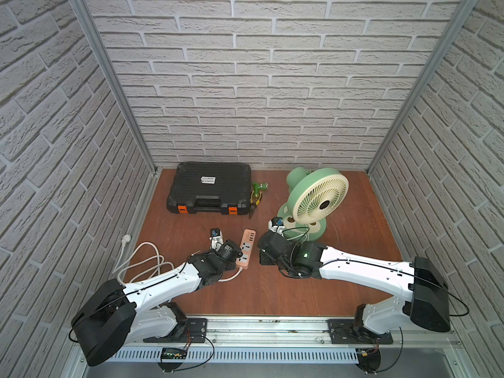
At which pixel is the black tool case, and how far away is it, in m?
(203, 187), 1.055 m
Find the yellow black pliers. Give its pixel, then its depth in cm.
(253, 204), 107.0 cm
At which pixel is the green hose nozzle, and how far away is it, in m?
(264, 186), 1.115 m
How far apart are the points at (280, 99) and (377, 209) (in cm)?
68.2
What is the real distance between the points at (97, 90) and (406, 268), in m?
1.059
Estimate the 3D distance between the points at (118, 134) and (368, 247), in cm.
114.1
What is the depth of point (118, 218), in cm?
96.2
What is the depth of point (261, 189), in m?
1.130
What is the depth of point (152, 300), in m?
0.473
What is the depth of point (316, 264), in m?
0.524
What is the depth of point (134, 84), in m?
0.923
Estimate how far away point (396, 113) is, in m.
1.006
